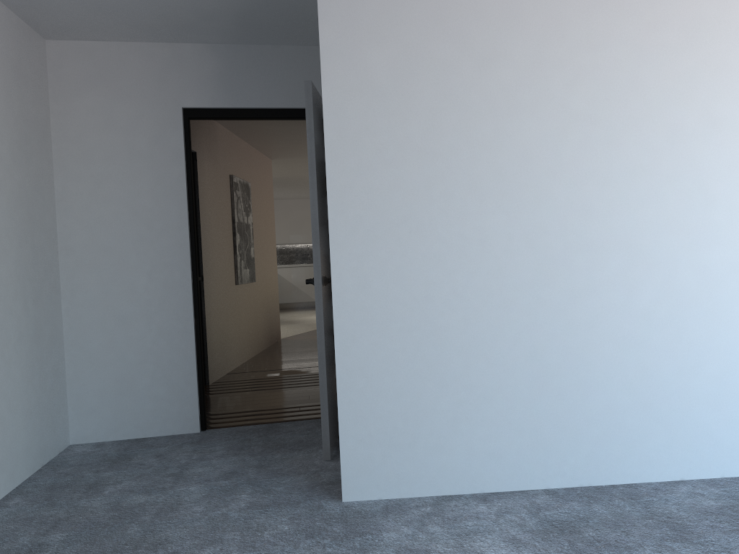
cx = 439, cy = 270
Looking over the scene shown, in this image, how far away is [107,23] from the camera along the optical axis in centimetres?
367

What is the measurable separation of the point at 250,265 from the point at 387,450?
493 cm

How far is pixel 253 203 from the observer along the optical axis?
7.68 metres

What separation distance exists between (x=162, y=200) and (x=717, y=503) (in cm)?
353

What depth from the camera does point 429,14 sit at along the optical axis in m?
2.79

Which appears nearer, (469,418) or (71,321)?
(469,418)

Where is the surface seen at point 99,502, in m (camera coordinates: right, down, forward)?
(-1.58, 1.08, 2.95)

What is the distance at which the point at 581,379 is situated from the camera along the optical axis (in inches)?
113

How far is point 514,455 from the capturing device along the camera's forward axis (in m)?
2.86

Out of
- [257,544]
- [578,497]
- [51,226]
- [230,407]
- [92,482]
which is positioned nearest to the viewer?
[257,544]

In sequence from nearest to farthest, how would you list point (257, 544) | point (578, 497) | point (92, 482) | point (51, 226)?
1. point (257, 544)
2. point (578, 497)
3. point (92, 482)
4. point (51, 226)

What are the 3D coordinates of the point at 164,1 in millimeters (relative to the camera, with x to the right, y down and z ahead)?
(-1467, -1443, 3396)

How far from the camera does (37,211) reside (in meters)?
3.63

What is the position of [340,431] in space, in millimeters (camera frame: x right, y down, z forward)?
(-440, 714, 2814)

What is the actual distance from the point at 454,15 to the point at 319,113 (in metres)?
1.11

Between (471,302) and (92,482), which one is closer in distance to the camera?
(471,302)

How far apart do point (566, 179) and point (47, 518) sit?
273cm

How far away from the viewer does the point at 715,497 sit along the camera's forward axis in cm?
269

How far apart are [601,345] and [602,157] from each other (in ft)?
2.77

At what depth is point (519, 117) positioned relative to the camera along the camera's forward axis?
282cm

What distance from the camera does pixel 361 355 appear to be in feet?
9.22

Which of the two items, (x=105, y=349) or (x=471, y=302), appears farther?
(x=105, y=349)

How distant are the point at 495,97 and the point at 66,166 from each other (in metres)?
2.78
